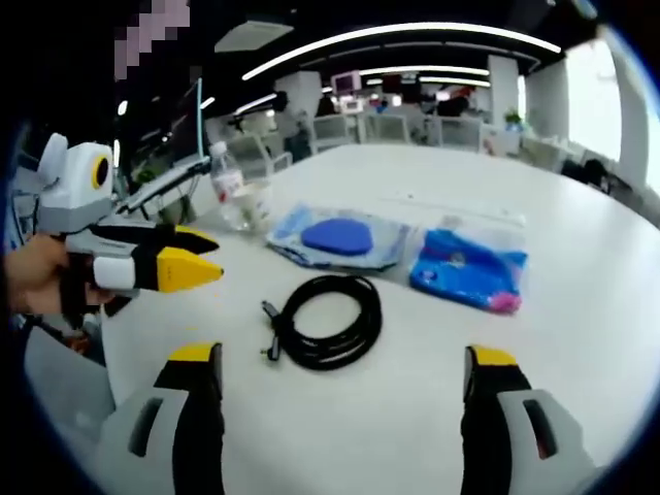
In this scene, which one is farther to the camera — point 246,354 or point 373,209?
point 373,209

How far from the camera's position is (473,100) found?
352.8cm

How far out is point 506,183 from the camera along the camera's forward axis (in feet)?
1.467

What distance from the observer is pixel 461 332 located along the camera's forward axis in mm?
174

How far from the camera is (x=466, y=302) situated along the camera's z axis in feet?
0.644

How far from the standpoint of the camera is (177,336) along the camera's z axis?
8.08 inches

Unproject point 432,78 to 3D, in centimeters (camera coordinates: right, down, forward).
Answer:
(218.6, -408.3, 363.4)

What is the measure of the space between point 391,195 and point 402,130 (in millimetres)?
1915

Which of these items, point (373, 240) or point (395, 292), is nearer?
point (395, 292)

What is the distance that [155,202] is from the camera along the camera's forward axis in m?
1.132

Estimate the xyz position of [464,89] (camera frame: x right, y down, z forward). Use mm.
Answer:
(2954, -3853, 3490)

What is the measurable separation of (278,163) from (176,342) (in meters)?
2.066

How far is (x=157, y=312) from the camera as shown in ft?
0.791

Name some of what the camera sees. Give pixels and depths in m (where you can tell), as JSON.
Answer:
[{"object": "coiled black cable", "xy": [328, 320]}, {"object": "water bottle", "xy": [225, 186]}, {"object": "blue crinkled packet", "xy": [469, 270], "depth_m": 0.216}]

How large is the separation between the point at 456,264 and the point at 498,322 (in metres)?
0.084

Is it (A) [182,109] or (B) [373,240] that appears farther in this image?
(A) [182,109]

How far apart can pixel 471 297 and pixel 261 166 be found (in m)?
2.093

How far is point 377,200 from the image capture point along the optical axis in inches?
16.57
